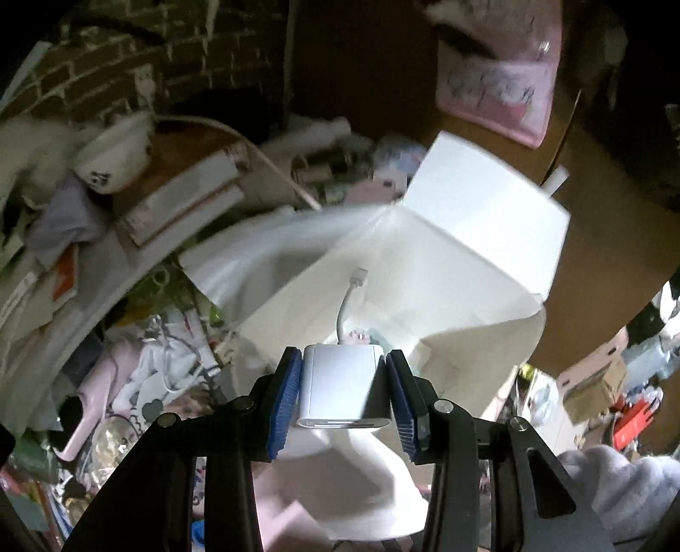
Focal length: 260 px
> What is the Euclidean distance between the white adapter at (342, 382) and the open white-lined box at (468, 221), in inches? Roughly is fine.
The distance is about 6 inches.
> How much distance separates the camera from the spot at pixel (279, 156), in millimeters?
The spot at pixel (279, 156) sits about 317 millimeters away.
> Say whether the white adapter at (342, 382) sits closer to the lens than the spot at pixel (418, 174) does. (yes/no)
yes
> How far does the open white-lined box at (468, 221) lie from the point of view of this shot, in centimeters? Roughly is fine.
Maybe 17 centimeters.
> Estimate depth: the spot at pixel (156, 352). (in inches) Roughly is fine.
I'd say 9 inches.
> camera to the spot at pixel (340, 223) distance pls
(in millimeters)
It's roughly 178 millimeters from the lens.
